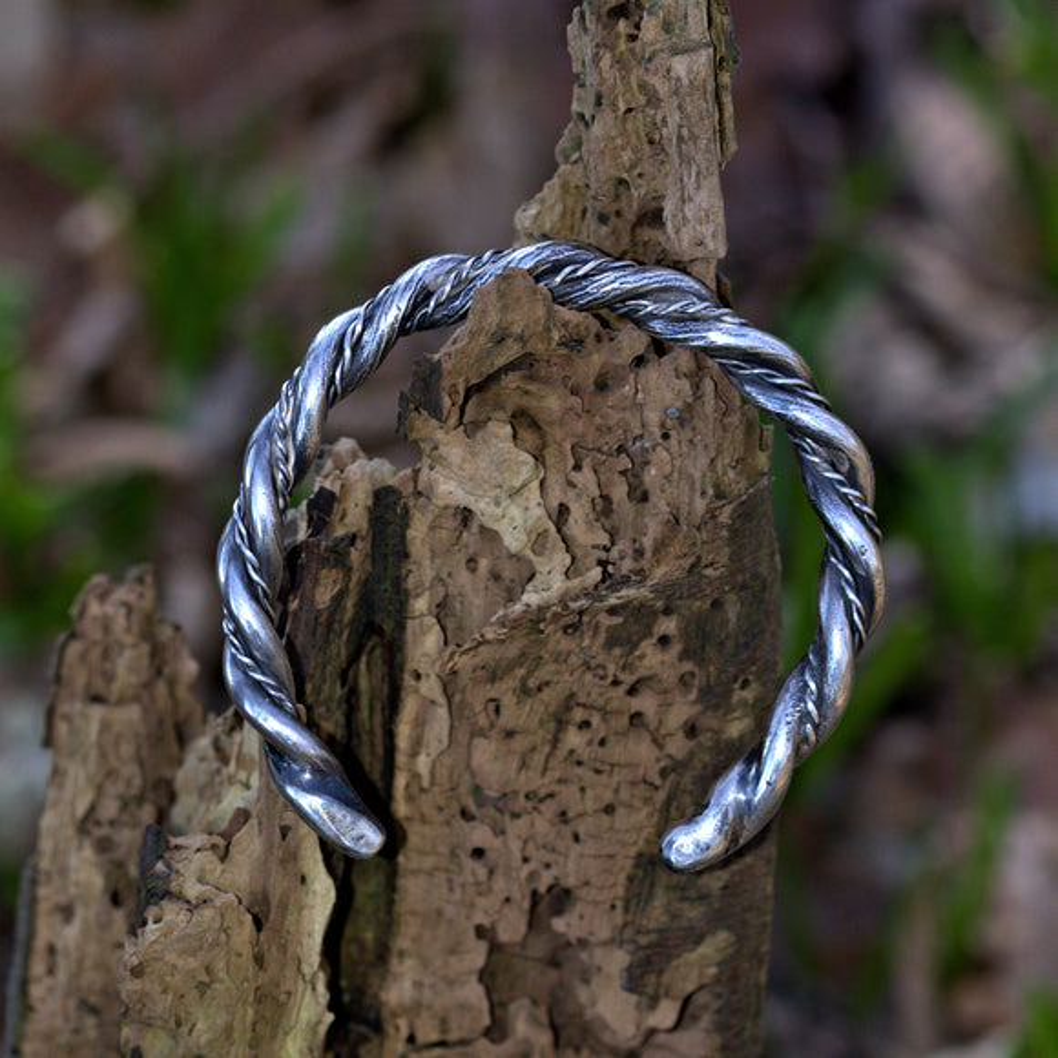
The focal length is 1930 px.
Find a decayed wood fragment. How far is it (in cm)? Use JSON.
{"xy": [101, 809], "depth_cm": 23.1}
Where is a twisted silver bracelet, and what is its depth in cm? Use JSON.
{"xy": [655, 318], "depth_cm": 19.2}
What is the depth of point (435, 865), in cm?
21.0
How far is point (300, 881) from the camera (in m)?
0.206
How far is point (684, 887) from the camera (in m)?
0.211
